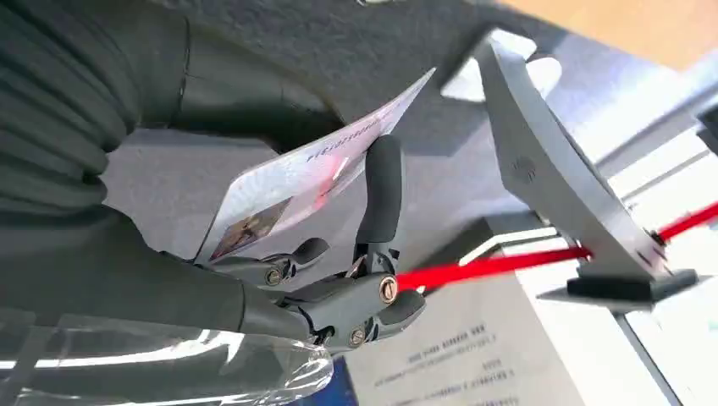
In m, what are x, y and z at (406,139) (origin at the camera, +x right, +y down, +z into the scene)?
(0.231, -0.326, 1.795)

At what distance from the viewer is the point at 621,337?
10.450 ft

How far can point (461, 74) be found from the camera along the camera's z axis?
144.6cm

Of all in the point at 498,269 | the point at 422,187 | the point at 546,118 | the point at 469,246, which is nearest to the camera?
the point at 498,269

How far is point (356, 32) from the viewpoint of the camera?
1162 millimetres

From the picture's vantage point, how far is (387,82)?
55.41 inches

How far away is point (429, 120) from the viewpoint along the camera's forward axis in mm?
1726

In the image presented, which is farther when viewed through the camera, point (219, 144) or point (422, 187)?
point (422, 187)

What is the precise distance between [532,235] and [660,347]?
1365 mm

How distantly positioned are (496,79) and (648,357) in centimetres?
317.0

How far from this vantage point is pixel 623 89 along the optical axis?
2.10 m

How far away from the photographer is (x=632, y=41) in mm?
408

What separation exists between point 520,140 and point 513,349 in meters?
2.31

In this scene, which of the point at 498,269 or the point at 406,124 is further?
the point at 406,124

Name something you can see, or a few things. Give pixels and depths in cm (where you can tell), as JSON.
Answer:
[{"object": "grey slanted stand", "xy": [558, 187], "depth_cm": 116.2}, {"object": "card", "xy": [309, 173]}]

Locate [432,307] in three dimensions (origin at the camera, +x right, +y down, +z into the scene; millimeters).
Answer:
(731, 1026, 3687)

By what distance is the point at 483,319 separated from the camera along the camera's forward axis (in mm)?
3218

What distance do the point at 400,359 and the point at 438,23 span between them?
3.61m
